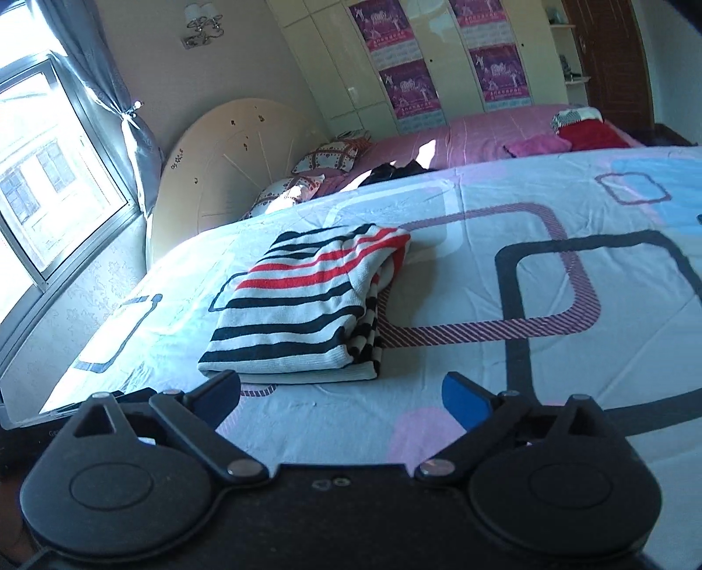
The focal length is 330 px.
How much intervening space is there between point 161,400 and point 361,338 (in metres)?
0.23

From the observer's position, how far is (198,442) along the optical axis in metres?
0.07

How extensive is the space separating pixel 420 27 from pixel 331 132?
48.86 inches

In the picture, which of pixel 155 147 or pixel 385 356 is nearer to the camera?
pixel 385 356

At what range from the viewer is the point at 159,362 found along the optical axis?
483 mm

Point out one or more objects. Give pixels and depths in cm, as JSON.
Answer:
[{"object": "headboard", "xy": [228, 158], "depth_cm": 153.1}]

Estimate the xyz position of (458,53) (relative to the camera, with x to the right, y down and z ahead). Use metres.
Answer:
(0.874, -1.875, 1.857)

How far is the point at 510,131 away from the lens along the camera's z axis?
1305 mm

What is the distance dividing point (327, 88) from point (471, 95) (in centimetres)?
118.5

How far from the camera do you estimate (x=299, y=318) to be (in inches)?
13.80

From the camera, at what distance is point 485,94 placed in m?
2.04

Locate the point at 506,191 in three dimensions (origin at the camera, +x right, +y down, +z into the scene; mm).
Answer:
(258, -172, 457)

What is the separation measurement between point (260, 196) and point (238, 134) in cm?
46.2

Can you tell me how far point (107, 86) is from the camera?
2.789 ft

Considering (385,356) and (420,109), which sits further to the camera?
(420,109)

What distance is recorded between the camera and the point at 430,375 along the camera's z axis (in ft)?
0.93

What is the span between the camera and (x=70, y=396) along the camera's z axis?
51.3 cm

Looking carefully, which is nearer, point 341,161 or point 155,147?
point 155,147
